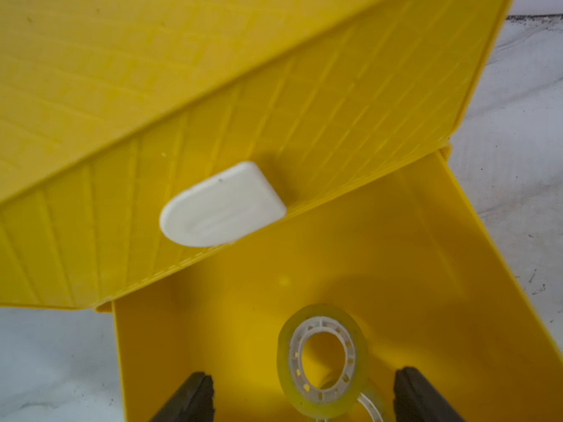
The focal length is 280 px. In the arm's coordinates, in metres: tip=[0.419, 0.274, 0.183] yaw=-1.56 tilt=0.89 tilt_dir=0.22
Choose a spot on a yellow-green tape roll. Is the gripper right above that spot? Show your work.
Yellow-green tape roll: at (321, 403)
Spot straight below the gripper: (337, 370)
Gap right in the image ≈ -0.004 m
Gap up in the image ≈ -0.013 m
Image right, in the arm's axes = (cos(yaw), sin(yaw)) = (cos(-1.56), sin(-1.56)) = (0.011, -1.000)
Image up, in the arm's axes = (-sin(yaw), cos(yaw)) = (1.000, 0.011)
Move = gap right × image right + gap up × image up = -0.004 × (0.011, -1.000) + (-0.013) × (1.000, 0.011) = (-0.013, 0.004) m
Goal = tip + move = (0.419, 0.274) + (-0.013, 0.004) = (0.406, 0.278) m
Distance to move = √((-0.013)² + 0.004²) = 0.014 m
Lined up (within 0.02 m)? 0.014 < 0.02, so yes
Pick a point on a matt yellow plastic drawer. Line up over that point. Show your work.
Matt yellow plastic drawer: at (85, 90)
Spot straight below the gripper: (337, 370)
Gap right in the image ≈ -0.049 m
Gap up in the image ≈ 0.074 m
Image right, in the arm's axes = (cos(yaw), sin(yaw)) = (cos(-1.56), sin(-1.56)) = (0.011, -1.000)
Image up, in the arm's axes = (-sin(yaw), cos(yaw)) = (1.000, 0.011)
Move = gap right × image right + gap up × image up = -0.049 × (0.011, -1.000) + 0.074 × (1.000, 0.011) = (0.073, 0.050) m
Goal = tip + move = (0.419, 0.274) + (0.073, 0.050) = (0.492, 0.324) m
Distance to move = √(0.073² + 0.050²) = 0.088 m
Lined up already (within 0.02 m)? 0.088 ≥ 0.02, so no
